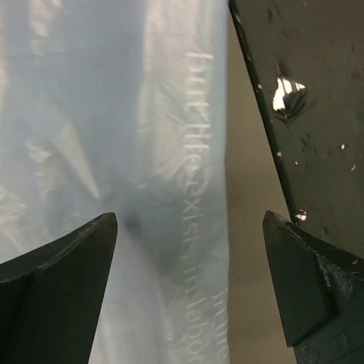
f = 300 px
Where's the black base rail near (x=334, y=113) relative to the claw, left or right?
right
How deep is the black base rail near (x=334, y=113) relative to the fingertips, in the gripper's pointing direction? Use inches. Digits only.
1.7
